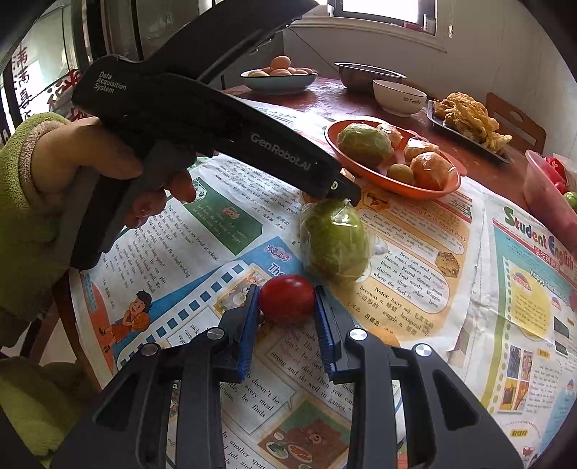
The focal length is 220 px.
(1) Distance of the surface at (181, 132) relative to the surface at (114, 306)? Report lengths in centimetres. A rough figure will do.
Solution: 14 centimetres
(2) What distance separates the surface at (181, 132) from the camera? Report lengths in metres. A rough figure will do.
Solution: 0.07 metres
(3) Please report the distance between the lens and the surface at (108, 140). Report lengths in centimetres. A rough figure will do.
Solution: 6 centimetres
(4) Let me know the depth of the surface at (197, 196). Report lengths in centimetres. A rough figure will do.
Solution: 20 centimetres
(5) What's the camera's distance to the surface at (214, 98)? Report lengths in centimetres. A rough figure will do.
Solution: 6 centimetres
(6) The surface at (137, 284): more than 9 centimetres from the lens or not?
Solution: yes
